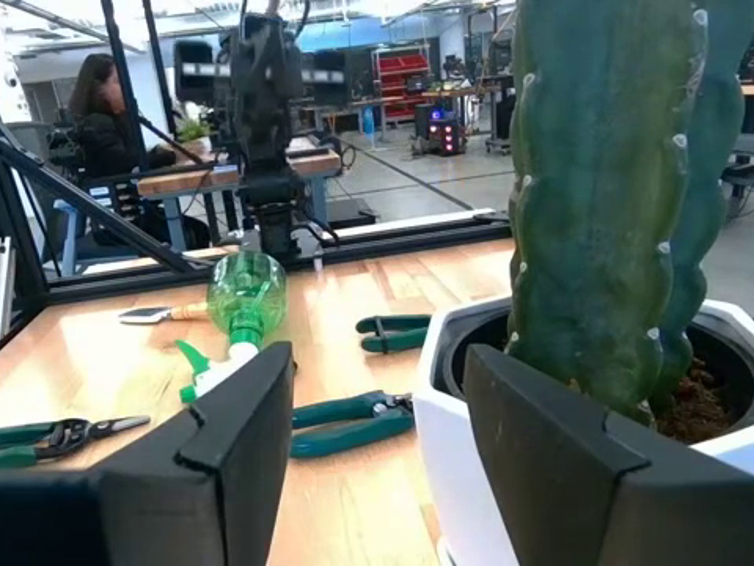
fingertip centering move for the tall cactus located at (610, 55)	68mm to the right, then 65mm up
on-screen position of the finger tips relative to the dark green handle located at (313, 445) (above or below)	above
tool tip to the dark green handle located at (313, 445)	274mm
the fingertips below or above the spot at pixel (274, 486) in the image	above
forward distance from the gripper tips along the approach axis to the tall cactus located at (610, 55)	64mm
